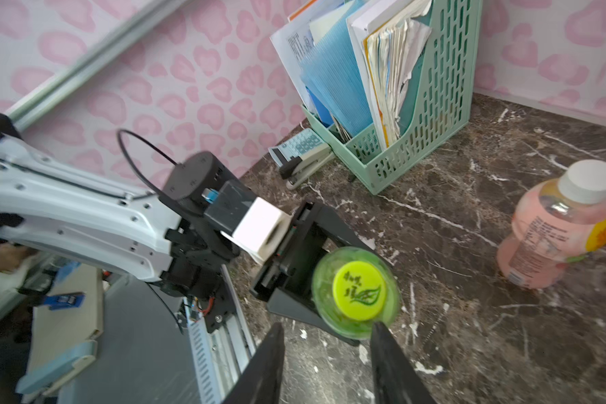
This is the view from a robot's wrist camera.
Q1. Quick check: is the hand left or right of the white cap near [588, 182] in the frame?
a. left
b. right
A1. a.

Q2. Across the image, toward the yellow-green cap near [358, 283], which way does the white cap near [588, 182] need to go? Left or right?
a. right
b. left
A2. b.

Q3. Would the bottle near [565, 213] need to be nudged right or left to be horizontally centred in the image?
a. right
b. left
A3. b.

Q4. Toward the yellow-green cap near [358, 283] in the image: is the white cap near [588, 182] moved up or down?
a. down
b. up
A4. a.

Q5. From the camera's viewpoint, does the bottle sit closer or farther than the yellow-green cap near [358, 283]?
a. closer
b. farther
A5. b.

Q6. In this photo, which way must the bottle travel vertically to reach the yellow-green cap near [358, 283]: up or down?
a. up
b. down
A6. b.

